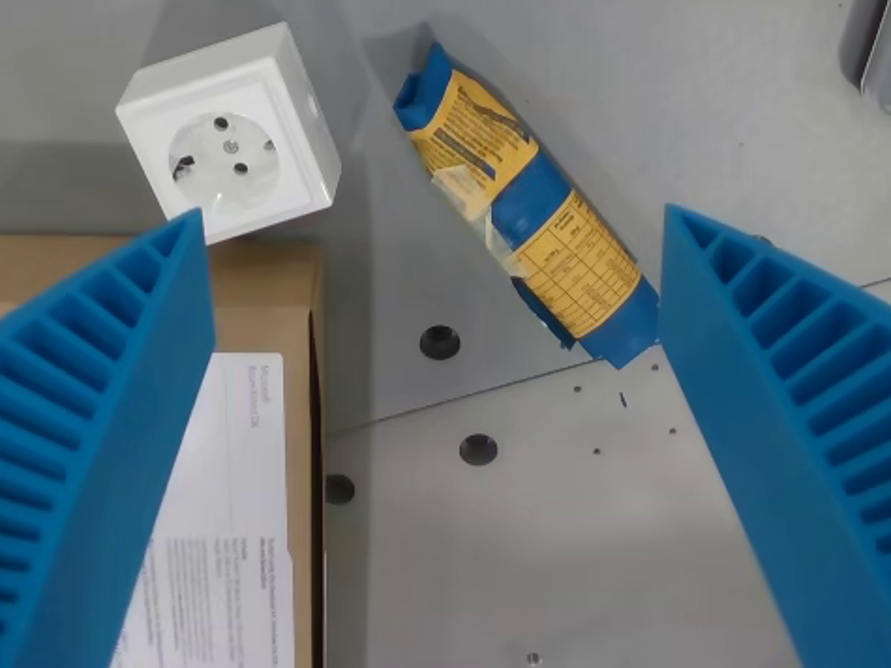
Would you say the blue bag @ x=524, y=207 is wider than 2cm?
Answer: Yes
If the robot picked up the blue bag @ x=524, y=207, would it need to carry it left or right to reach the white socket?
Answer: left
